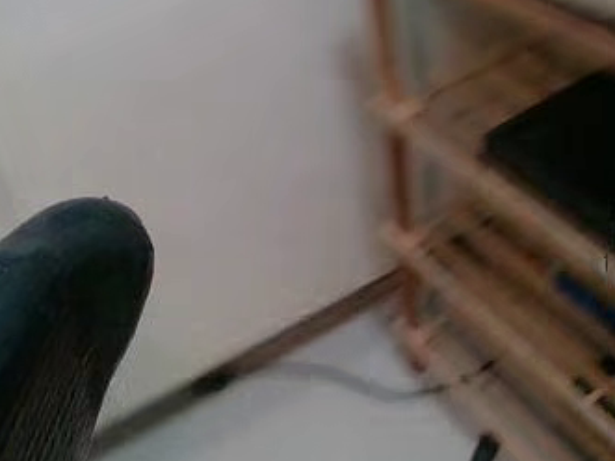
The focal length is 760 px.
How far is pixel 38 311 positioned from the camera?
0.231 feet

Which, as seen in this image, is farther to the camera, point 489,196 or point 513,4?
point 489,196

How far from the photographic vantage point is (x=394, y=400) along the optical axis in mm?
994

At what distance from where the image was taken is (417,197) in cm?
83.7

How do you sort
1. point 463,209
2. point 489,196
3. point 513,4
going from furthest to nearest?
point 463,209, point 489,196, point 513,4

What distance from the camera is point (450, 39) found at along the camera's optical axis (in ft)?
2.535

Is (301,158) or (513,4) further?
(301,158)

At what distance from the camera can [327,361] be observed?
1049 millimetres

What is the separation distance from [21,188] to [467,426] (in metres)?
0.600

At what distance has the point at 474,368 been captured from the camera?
3.134ft

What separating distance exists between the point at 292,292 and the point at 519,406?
0.300 metres

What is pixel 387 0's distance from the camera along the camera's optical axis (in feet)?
2.182

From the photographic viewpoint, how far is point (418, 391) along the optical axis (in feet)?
3.288

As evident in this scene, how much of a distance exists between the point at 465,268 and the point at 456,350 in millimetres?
193

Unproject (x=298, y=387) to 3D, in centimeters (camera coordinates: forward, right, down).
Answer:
(102.1, -1.1, 20.6)

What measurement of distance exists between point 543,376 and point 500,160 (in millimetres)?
239

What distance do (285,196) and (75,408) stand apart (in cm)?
77.5

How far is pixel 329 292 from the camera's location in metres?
0.983

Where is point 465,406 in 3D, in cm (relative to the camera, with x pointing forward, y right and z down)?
(95.4, 19.6, 21.6)

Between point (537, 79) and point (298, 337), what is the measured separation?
51.6 cm

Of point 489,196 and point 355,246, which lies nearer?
point 489,196

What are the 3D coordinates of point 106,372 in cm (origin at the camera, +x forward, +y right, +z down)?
(9.4, -2.4, 1.7)

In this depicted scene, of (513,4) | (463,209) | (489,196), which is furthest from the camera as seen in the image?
(463,209)
